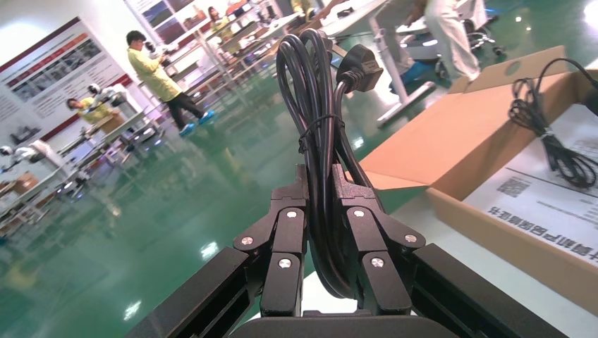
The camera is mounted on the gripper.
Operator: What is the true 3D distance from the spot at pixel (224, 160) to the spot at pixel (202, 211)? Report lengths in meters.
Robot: Close to 0.777 meters.
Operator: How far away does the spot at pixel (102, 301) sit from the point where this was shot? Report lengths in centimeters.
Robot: Around 216.4 centimeters.
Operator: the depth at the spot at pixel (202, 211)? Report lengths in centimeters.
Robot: Maybe 247.0 centimeters.
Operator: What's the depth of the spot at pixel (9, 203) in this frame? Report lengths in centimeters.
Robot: Close to 457.8 centimeters.
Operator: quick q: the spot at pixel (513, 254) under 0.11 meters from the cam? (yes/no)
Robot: no
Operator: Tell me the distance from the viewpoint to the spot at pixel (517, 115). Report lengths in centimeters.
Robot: It's roughly 35.6 centimeters from the lens.
